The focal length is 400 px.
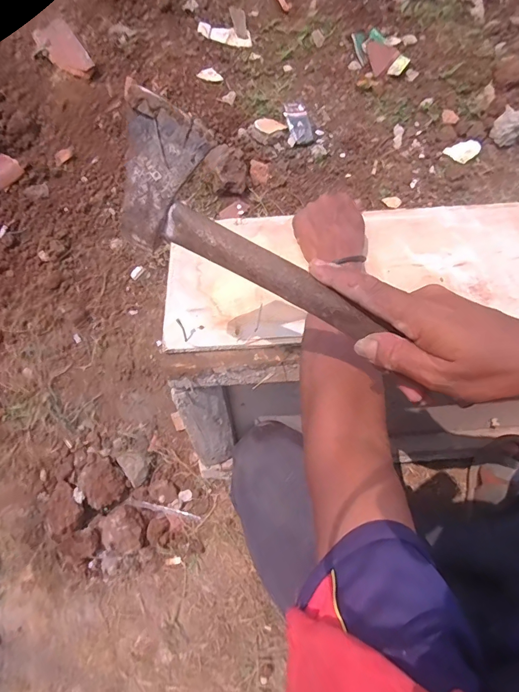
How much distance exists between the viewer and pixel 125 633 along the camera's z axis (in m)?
0.661

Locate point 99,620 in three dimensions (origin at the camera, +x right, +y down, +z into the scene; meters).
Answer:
(-0.267, 0.460, 0.672)

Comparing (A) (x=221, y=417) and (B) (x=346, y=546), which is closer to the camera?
(B) (x=346, y=546)

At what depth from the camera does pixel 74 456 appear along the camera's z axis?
2.486 feet

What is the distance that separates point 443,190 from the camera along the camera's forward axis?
92.2 centimetres

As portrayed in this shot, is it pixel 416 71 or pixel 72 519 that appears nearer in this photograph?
pixel 72 519

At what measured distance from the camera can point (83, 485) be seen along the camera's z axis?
0.733 metres

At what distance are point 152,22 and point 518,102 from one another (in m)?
0.918

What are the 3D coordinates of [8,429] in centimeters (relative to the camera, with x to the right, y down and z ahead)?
(-46.8, 15.5, 74.8)

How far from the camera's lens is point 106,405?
0.760 meters

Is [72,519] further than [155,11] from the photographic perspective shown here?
No

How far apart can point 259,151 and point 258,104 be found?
13.2 centimetres

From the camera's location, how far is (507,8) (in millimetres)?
1095

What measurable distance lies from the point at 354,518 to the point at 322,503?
0.099ft

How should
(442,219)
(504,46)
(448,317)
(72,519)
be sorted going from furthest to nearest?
(504,46) → (72,519) → (442,219) → (448,317)

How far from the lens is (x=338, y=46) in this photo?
1.006 m

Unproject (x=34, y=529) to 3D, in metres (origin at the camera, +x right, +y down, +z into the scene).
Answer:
(-0.407, 0.332, 0.727)

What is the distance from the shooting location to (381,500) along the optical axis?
0.268 meters

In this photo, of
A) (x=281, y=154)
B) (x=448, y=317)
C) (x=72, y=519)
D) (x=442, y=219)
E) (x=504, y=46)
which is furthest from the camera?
(x=504, y=46)

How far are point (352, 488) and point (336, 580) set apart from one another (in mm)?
64

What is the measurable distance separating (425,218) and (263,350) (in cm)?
29.3

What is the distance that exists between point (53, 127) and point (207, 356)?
816mm

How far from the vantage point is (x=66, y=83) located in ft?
3.105
